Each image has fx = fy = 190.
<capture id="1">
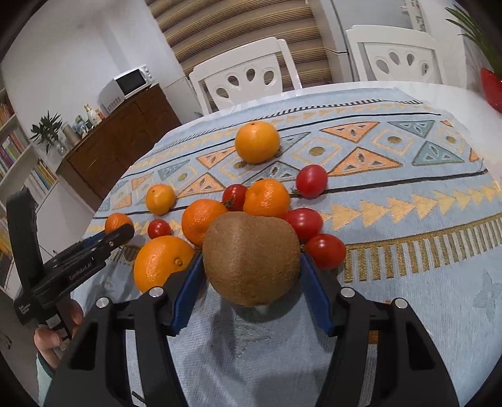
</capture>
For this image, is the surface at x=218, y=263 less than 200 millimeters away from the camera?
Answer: Yes.
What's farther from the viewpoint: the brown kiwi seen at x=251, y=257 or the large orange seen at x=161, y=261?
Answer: The large orange.
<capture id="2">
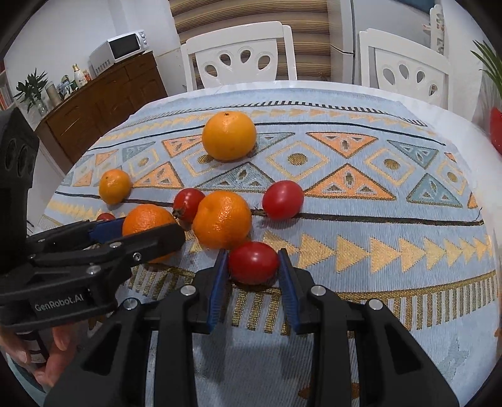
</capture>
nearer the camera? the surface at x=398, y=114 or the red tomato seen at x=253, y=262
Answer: The red tomato seen at x=253, y=262.
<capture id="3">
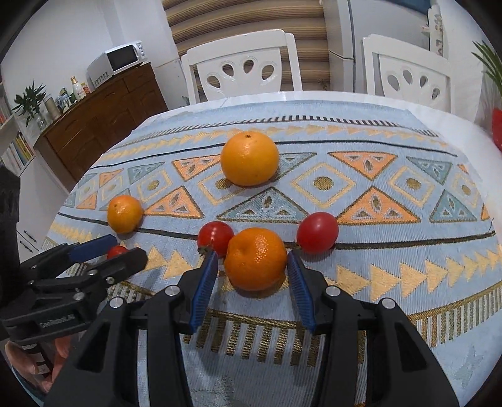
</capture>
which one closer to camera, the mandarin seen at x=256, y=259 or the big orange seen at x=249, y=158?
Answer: The mandarin.
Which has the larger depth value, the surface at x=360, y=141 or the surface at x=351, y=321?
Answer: The surface at x=360, y=141.
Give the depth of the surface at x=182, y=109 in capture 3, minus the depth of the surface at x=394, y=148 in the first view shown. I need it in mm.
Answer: 302 millimeters.
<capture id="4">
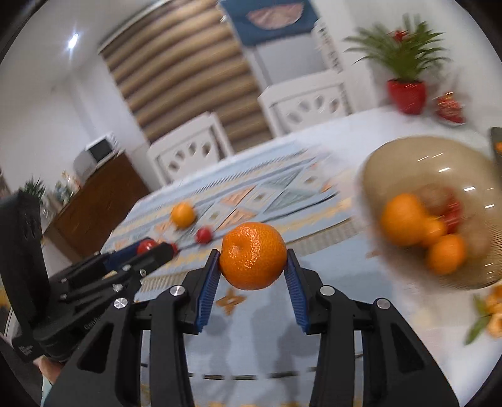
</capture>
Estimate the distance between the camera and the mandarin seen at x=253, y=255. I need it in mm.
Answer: 106 millimeters.
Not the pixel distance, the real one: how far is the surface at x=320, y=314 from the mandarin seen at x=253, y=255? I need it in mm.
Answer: 51 millimeters.
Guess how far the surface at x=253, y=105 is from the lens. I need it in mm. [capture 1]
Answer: 441 millimeters.
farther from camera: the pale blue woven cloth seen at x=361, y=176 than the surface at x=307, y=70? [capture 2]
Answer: No.
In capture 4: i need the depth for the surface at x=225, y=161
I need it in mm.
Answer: 650 millimeters.
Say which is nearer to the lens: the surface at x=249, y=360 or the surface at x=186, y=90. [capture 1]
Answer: The surface at x=249, y=360.
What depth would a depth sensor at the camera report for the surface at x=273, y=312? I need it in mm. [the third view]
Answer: 115 millimeters.
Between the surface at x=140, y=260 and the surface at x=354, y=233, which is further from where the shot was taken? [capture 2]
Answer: The surface at x=354, y=233.
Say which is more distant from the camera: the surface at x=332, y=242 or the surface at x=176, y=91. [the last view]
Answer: The surface at x=176, y=91.
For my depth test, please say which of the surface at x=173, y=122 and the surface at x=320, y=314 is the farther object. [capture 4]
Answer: The surface at x=173, y=122.
